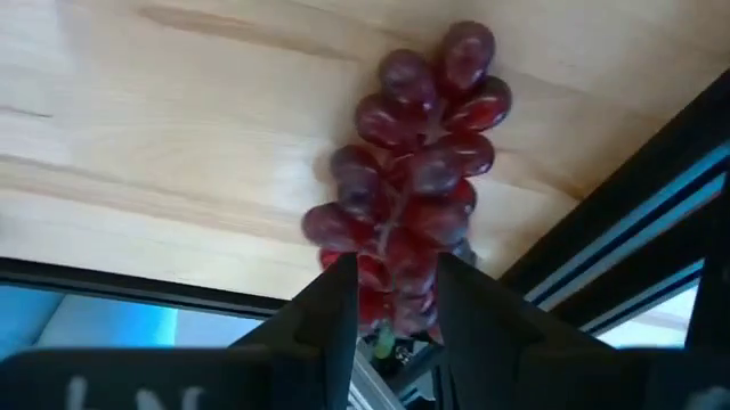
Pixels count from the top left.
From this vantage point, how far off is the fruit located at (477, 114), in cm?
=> approx. 11.9 centimeters
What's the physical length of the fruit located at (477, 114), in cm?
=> approx. 2.2 centimeters
